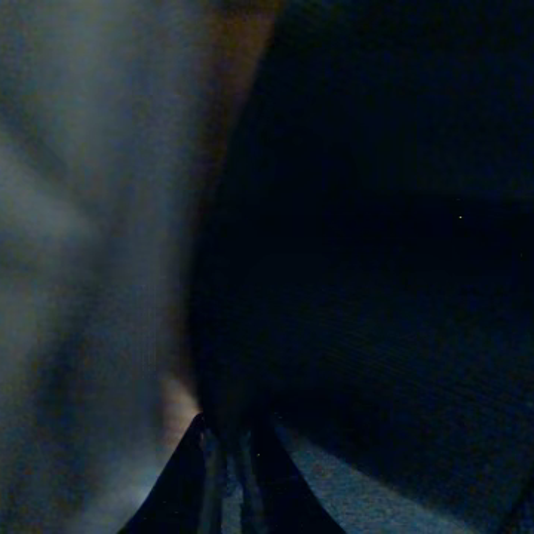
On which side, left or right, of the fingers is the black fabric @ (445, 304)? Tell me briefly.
In this image, the black fabric @ (445, 304) sits on the gripper's right.

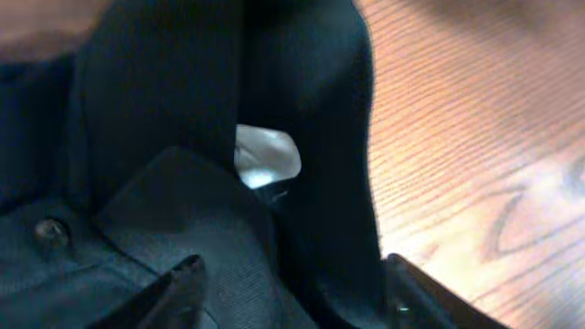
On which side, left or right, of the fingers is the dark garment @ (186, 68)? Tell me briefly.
In this image, the dark garment @ (186, 68) sits on the gripper's left.

